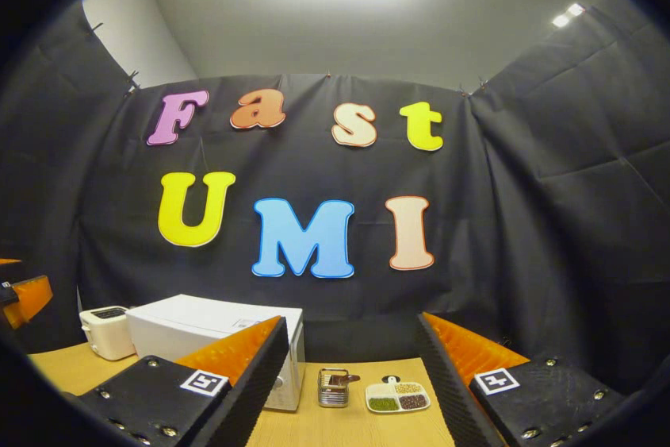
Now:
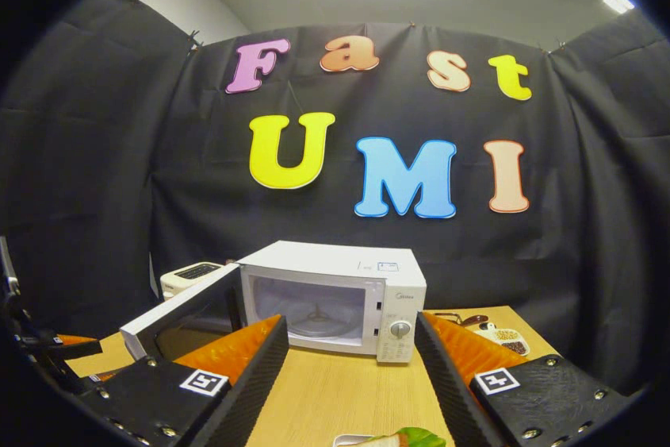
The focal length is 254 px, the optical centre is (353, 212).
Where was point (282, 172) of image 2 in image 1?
[185, 230]
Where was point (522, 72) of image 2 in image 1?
[435, 120]
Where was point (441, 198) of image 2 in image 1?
[338, 259]
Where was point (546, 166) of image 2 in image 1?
[455, 218]
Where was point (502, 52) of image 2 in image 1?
[416, 100]
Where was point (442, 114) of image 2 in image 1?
[344, 172]
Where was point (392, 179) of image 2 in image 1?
[288, 240]
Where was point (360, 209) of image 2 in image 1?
[257, 269]
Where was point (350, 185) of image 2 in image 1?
[248, 245]
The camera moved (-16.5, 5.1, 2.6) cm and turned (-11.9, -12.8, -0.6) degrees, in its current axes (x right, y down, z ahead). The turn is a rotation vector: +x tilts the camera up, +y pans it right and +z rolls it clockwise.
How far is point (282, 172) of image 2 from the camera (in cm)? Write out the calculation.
Same point in image 1: (185, 230)
Lens distortion: too large to triangulate
Depth by eye ≈ 86.8 cm
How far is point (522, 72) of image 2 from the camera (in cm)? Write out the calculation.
Same point in image 1: (435, 120)
Lens distortion: too large to triangulate
Depth by eye ≈ 77.9 cm
